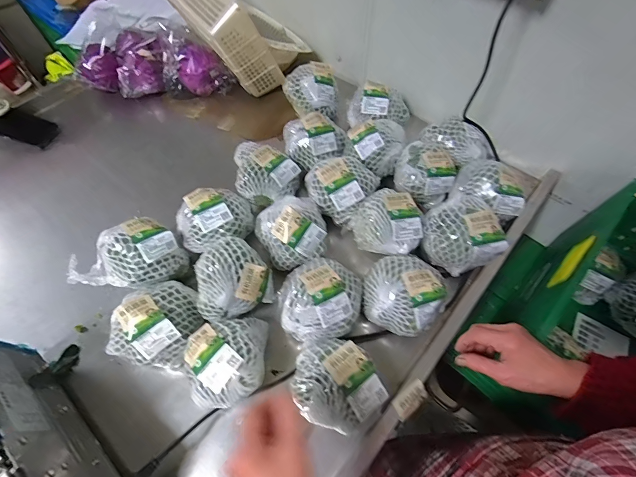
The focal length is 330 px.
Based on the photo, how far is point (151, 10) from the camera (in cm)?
94.8

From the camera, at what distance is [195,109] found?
81.3 centimetres

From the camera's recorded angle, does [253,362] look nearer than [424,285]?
Yes

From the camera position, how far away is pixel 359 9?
72.4cm

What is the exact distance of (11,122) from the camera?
741mm

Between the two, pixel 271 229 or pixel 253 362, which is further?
pixel 271 229

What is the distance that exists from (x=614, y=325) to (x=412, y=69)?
0.668 metres

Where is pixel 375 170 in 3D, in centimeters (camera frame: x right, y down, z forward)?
(11.5, -13.6, 65.3)

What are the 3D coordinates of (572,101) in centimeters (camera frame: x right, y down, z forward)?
(45.5, -24.4, 58.3)

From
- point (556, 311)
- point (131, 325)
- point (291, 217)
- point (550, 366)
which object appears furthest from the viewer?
point (556, 311)

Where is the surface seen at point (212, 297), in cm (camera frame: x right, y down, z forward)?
(-15.7, 8.8, 48.7)

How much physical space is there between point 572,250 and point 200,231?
66.0 cm

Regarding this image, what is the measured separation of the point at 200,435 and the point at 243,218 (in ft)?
1.124

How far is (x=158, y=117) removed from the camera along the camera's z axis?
2.763 ft

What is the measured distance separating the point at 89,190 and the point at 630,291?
1094 mm

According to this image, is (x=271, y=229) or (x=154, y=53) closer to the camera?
(x=271, y=229)

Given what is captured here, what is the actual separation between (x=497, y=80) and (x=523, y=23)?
0.113m

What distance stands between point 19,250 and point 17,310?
0.128 metres

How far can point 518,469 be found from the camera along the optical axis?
0.340 m

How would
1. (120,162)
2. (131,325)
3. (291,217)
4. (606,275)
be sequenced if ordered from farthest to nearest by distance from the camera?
1. (120,162)
2. (606,275)
3. (291,217)
4. (131,325)

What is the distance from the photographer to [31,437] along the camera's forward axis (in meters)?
0.368

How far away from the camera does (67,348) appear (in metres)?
0.534

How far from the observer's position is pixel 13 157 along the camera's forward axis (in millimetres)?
762
